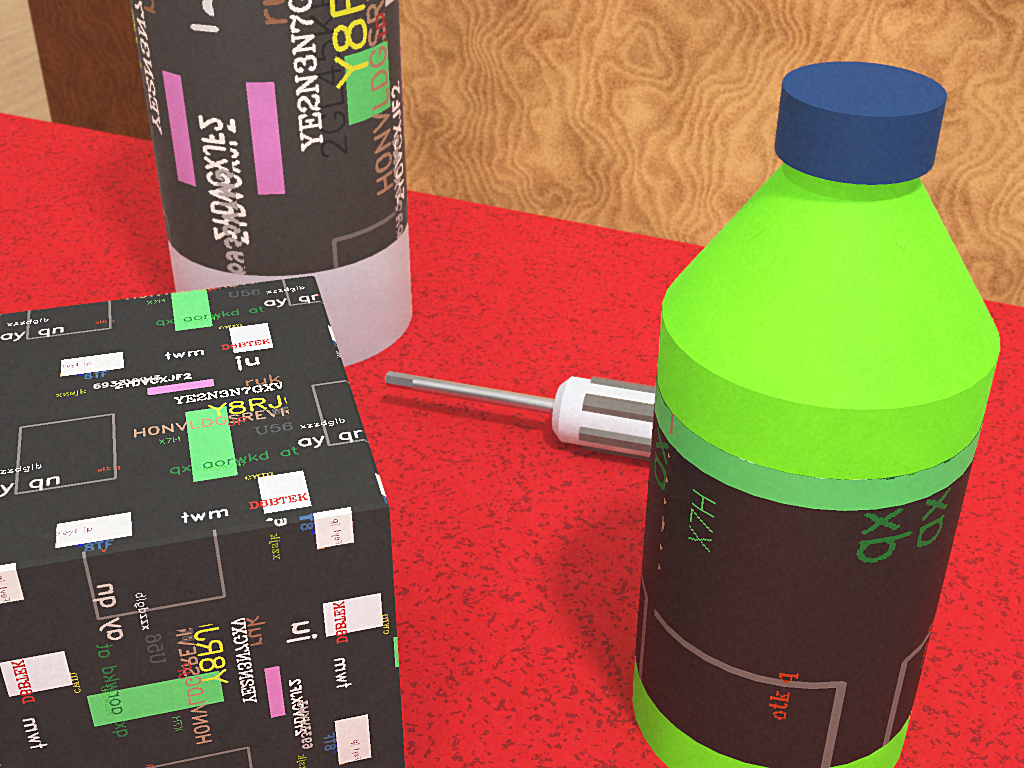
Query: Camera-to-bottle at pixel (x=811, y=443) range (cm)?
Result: about 24.2cm
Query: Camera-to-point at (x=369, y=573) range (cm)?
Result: about 24.8cm
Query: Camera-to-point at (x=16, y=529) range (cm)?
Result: about 23.3cm
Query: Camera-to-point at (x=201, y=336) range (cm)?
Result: about 29.2cm
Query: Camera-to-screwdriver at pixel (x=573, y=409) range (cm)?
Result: about 40.8cm
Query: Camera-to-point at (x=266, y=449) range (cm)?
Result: about 25.4cm
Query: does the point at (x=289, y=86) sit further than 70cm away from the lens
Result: no
